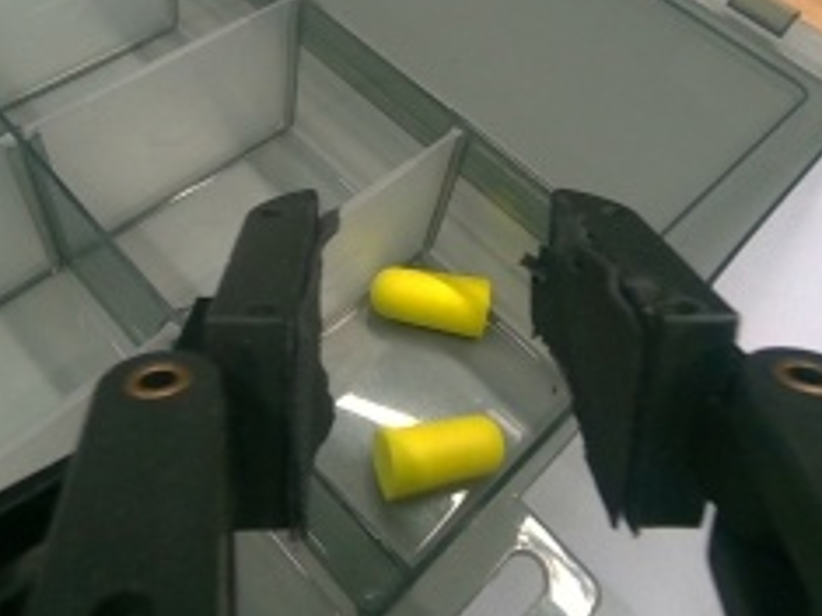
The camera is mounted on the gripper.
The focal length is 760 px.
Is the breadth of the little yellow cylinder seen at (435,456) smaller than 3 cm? yes
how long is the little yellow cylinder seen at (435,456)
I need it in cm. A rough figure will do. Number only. 2
